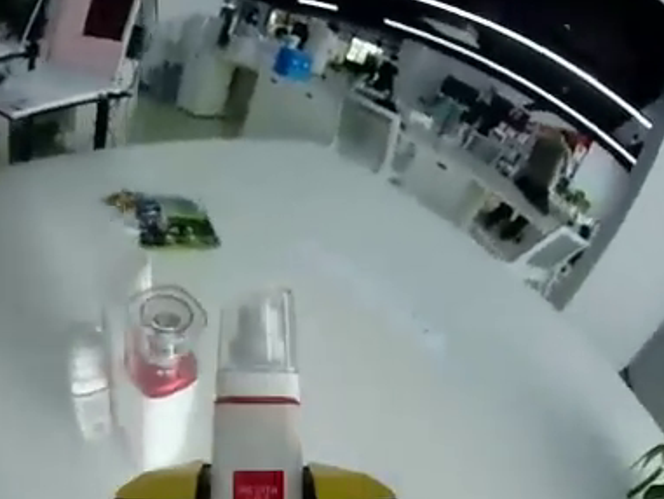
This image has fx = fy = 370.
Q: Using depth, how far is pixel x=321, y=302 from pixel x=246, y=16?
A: 479.6 centimeters
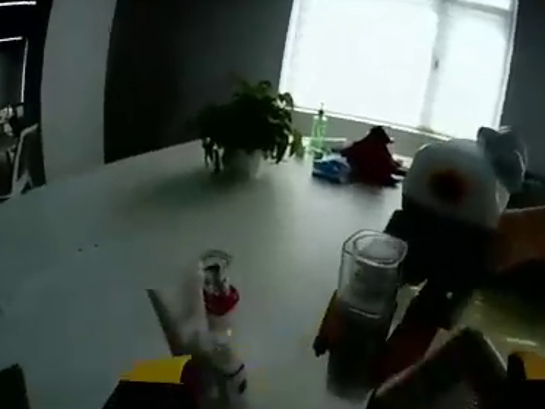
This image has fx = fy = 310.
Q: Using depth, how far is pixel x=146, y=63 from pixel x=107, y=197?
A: 263.4 centimeters
